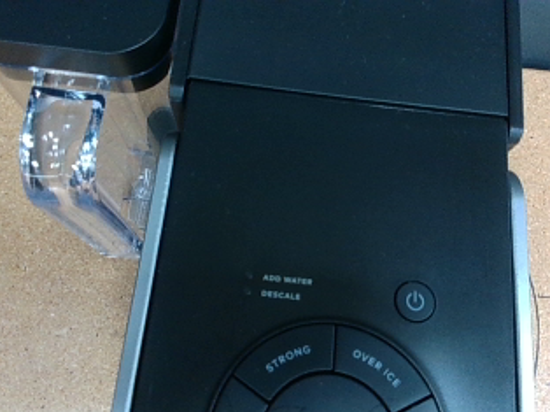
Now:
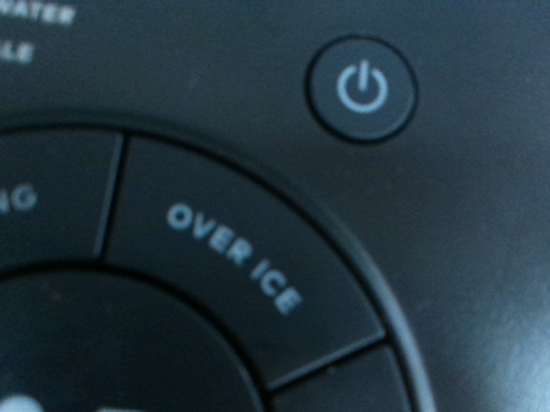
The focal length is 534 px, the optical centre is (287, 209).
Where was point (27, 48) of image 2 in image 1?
[298, 295]
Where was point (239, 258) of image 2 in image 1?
[378, 368]
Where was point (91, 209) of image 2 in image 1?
[328, 352]
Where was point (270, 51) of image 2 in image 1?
[380, 289]
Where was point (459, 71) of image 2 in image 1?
[450, 291]
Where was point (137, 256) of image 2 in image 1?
[344, 368]
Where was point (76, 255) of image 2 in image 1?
[324, 368]
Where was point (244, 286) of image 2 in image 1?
[381, 378]
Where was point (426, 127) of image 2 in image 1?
[440, 314]
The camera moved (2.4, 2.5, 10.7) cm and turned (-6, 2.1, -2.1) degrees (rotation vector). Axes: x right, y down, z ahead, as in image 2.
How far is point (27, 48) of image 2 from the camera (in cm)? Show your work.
In image 1: (298, 295)
Lens distortion: small
With the camera's turn undone = (298, 295) rotated by (6, -2.1, 2.1) degrees = (276, 238)
Shift in x = 276 - 27 = 249 px
Pixels from centre = 276 - 287 = -11 px
Depth = (focal length * move right - pixels from centre * move ahead) / shift = (534 * 2.4 - (-11) * 10.7) / 249 = (1281.6 - (-117.7)) / 249 = 1399.3 / 249 = 5.6 cm
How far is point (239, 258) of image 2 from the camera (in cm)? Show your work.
In image 1: (378, 368)
Lens distortion: small
With the camera's turn undone = (378, 368) rotated by (6, -2.1, 2.1) degrees = (351, 311)
Shift in x = 351 - 239 = 112 px
Pixels from centre = 351 - 287 = 64 px
Depth = (focal length * move right - pixels from centre * move ahead) / shift = (534 * 2.4 - 64 * 10.7) / 112 = (1281.6 - 684.8) / 112 = 596.8 / 112 = 5.3 cm
